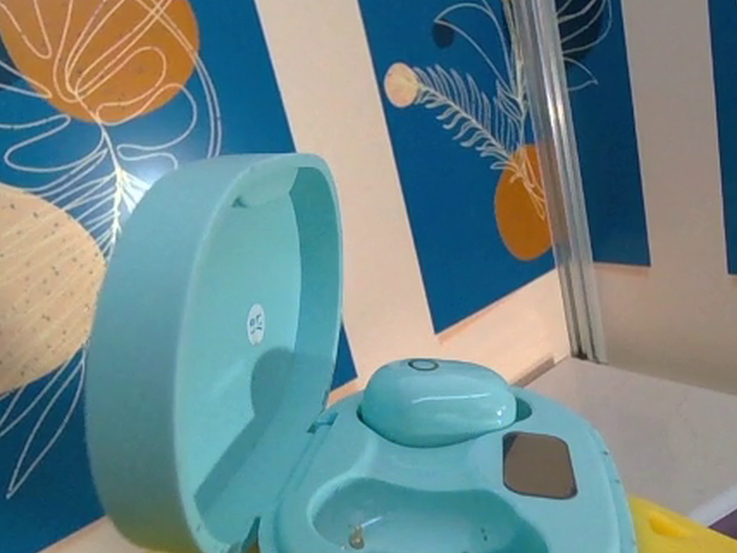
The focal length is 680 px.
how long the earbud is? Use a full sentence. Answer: The object referred to as the earbud is roughly 2 cm long.
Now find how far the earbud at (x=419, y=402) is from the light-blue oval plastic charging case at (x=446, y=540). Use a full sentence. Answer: A string stretched from the light-blue oval plastic charging case at (x=446, y=540) to the earbud at (x=419, y=402) would measure 2 cm.
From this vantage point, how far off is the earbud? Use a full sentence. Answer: The range from the camera to the earbud is 9 cm.
